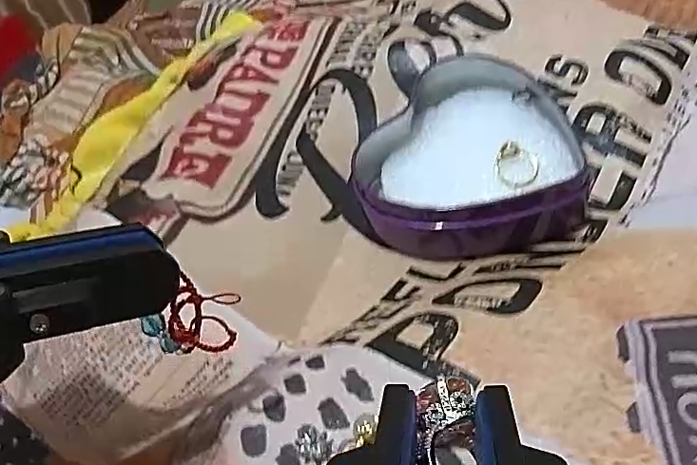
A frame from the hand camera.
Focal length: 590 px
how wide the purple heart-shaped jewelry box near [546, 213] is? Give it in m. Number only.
0.101

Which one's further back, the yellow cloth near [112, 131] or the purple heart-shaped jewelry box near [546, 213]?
yellow cloth

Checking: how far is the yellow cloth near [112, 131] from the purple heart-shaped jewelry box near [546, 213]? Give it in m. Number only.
0.431

